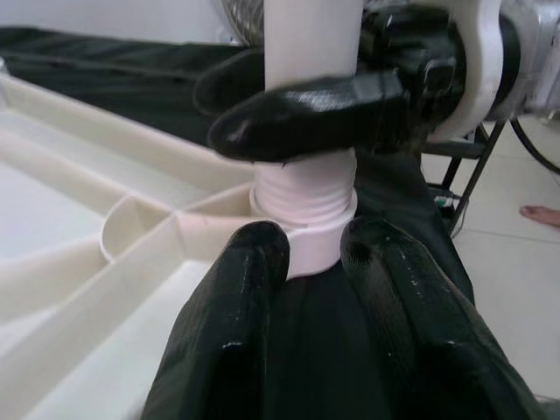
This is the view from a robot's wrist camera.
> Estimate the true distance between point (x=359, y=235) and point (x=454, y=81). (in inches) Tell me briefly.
About 3.2 inches.
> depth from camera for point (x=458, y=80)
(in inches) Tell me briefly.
Depth: 5.2 inches.
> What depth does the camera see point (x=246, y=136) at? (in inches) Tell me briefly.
That's 4.5 inches.
